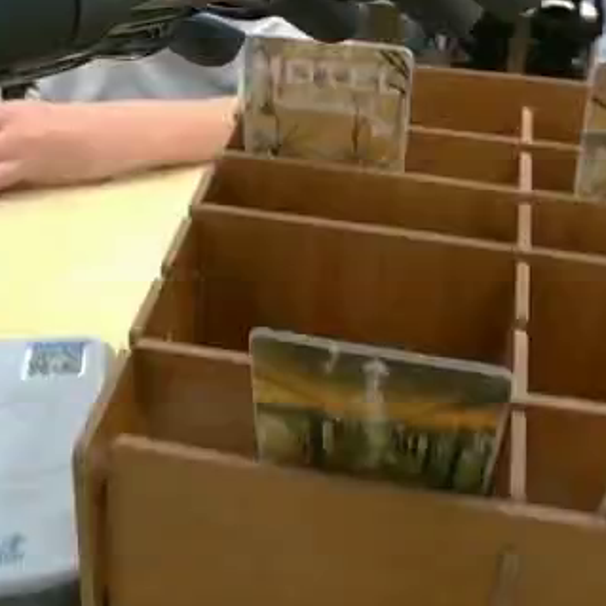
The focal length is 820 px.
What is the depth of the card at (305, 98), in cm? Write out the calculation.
Actual span ≈ 5.3 cm
Edge pixels: (242, 93), (409, 108)
Apparent span = √((409 - 242)² + (108 - 93)²) = 168 px
Distance = focal length · actual span / apparent span = 820 · 5.3 / 168 = 25.9 cm
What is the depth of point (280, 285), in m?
0.242
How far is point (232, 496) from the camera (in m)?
0.184
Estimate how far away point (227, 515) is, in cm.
18.6
